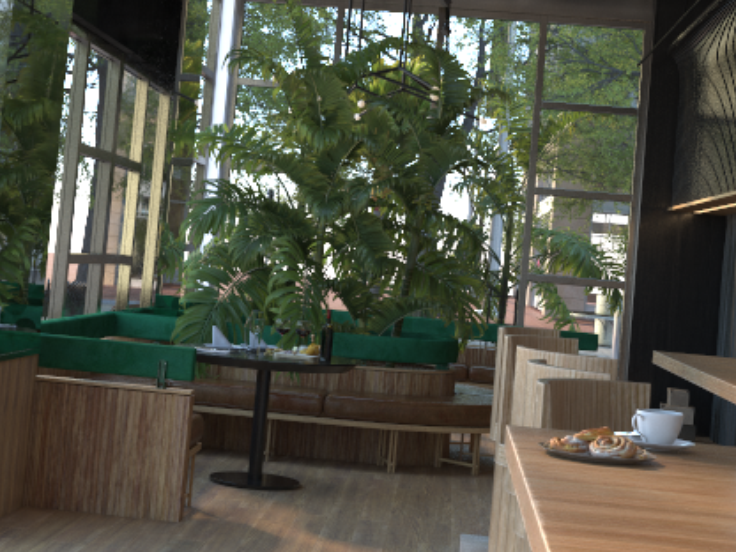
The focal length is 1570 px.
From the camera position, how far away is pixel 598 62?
14.8 meters

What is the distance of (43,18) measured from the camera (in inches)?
286

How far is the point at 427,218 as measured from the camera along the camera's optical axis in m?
11.3

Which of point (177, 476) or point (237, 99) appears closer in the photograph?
point (177, 476)

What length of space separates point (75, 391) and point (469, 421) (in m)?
3.34

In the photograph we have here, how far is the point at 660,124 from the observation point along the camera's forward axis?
47.8ft

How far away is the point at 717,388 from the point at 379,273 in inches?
201

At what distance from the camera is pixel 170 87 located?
10749 mm

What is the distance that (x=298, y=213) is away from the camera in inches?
450

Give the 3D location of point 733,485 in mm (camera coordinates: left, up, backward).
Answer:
(-599, -341, -2641)

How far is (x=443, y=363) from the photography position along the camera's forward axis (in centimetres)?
1084

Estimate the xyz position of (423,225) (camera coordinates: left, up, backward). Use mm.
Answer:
(-396, 367, -11307)

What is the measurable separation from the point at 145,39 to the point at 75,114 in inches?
48.0

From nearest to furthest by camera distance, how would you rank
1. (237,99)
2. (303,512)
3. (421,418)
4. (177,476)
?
(177,476) → (303,512) → (421,418) → (237,99)

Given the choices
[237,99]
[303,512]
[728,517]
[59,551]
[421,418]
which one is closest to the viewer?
[728,517]

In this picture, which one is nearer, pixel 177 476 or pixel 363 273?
pixel 177 476

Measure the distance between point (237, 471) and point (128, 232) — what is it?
2.14 meters

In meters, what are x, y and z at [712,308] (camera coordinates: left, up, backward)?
(-3.14, -0.29, -14.55)

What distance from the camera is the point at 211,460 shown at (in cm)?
1000

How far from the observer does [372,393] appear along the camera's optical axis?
34.4 feet

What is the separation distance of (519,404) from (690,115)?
900cm

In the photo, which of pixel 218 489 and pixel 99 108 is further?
pixel 99 108

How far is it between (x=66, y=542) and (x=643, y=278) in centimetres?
858
